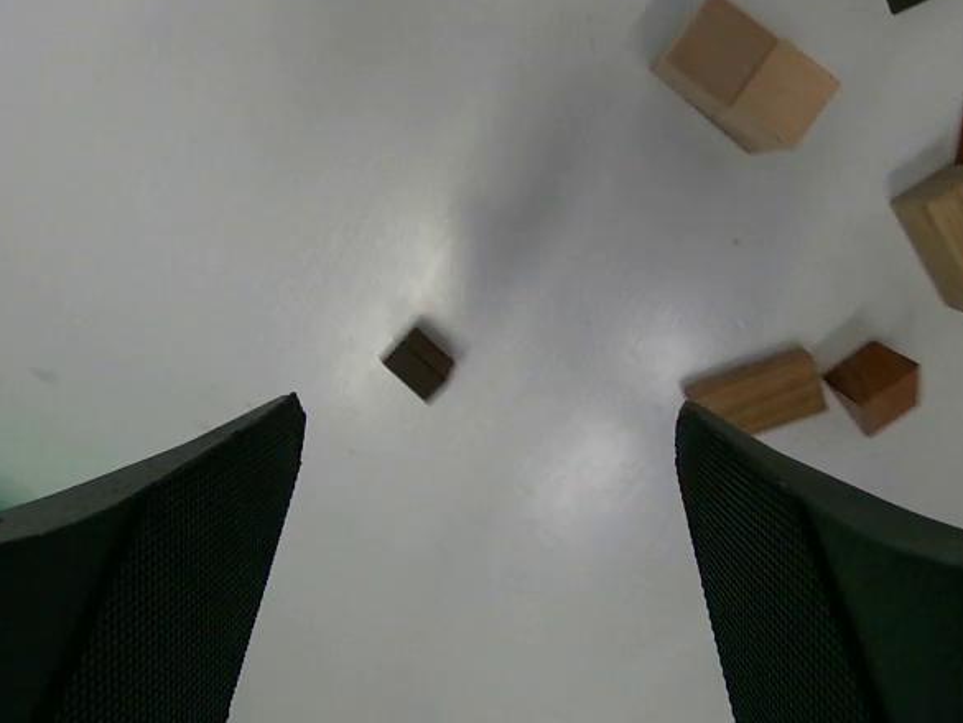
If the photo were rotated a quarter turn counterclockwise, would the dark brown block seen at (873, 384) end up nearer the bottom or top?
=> top
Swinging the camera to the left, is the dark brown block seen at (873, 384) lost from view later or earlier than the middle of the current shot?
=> earlier
